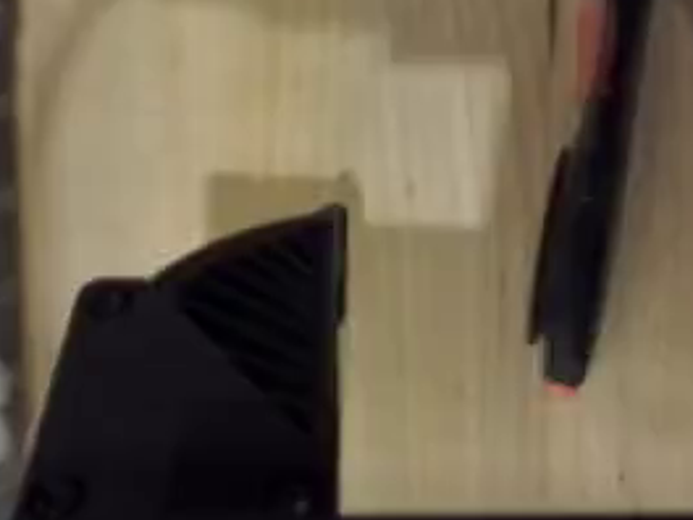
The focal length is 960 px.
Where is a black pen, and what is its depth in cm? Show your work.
Location: (591, 172)
Opposite edges: (580, 64), (642, 74)
Size in pixels = √((642 - 580)² + (74 - 64)²) = 63 px
Real size ≈ 1.4 cm
Depth = focal length · real size / size in pixels = 960 · 1.4 / 63 = 21.3 cm
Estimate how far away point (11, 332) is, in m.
0.25
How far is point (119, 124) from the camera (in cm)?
24.7
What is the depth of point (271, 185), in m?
0.24
